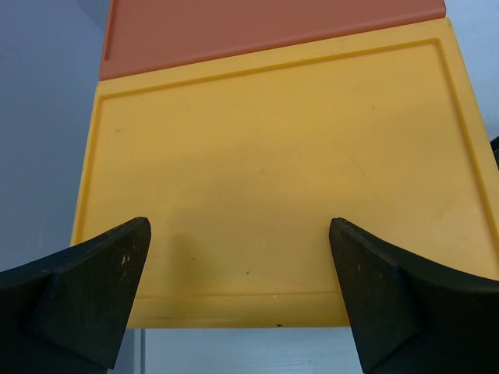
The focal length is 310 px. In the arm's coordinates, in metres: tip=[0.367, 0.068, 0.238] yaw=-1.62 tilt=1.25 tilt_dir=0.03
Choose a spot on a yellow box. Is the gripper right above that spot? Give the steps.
Yellow box: at (239, 152)
Spot straight below the gripper: (247, 231)
Gap right in the picture ≈ -0.004 m
Gap up in the picture ≈ 0.047 m
Picture right, in the arm's axes = (cos(yaw), sin(yaw)) = (cos(-1.62), sin(-1.62)) = (-0.049, -0.999)
Picture up, in the arm's axes = (-sin(yaw), cos(yaw)) = (0.999, -0.049)
Move = gap right × picture right + gap up × picture up = -0.004 × (-0.049, -0.999) + 0.047 × (0.999, -0.049) = (0.047, 0.002) m
New position = tip + move = (0.367, 0.068) + (0.047, 0.002) = (0.414, 0.070) m
Distance to move = √(0.047² + 0.002²) = 0.047 m
Lined up (within 0.02 m)? 0.047 ≥ 0.02, so no
